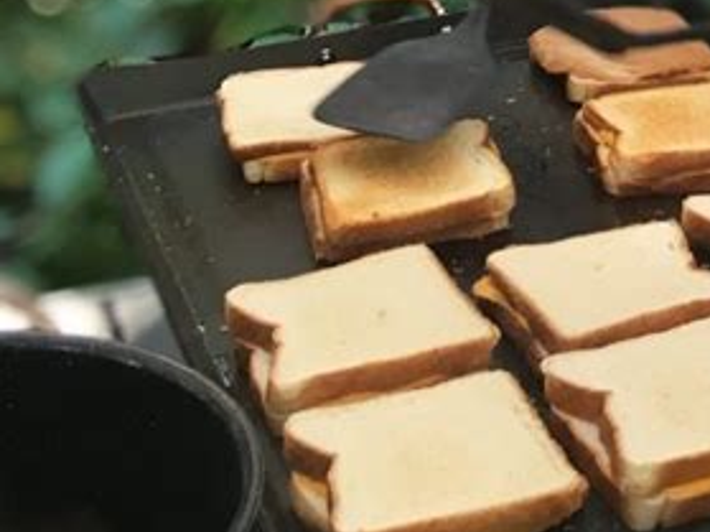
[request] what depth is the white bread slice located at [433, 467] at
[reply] It's about 1260 millimetres away.
